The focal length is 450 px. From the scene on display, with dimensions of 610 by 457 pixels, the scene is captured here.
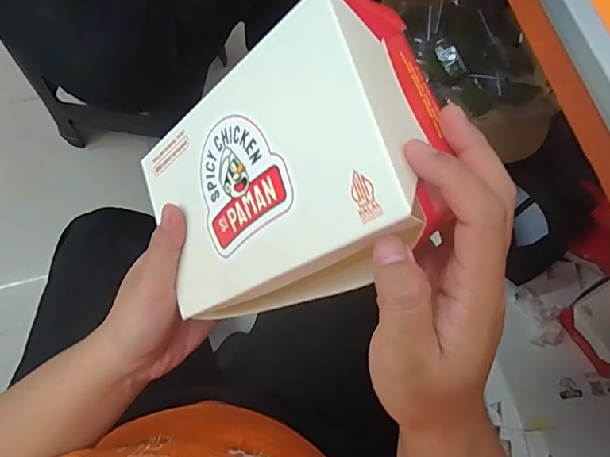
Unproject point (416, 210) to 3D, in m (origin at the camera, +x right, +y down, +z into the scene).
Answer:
(0.044, -0.008, 0.176)

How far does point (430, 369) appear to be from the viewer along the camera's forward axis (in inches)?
7.15

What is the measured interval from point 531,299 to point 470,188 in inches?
28.88

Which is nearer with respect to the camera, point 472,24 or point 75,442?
point 75,442

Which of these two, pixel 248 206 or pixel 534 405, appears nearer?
pixel 248 206

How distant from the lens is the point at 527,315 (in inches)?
31.14

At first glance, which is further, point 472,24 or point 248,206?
point 472,24

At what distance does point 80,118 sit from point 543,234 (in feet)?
3.346

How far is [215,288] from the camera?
257 millimetres

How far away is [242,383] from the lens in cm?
58.3

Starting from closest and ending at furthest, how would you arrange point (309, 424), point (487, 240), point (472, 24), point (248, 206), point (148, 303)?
point (487, 240)
point (248, 206)
point (148, 303)
point (309, 424)
point (472, 24)

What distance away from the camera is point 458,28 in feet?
2.441

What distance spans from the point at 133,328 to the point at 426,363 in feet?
0.582

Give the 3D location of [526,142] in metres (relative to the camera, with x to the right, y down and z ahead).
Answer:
(0.363, -0.145, 0.726)

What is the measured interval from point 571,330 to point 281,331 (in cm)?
50.9

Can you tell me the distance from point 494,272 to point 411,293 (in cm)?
3.6

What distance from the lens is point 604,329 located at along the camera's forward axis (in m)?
0.743

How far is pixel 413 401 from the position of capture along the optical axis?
0.194 m

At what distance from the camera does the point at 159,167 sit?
288 millimetres

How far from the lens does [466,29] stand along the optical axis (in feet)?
2.432

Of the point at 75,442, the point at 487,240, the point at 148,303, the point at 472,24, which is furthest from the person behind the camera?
the point at 472,24

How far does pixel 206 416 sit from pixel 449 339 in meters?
0.303

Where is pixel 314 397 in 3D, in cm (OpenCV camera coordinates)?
(1.2, 19.7, 57.1)
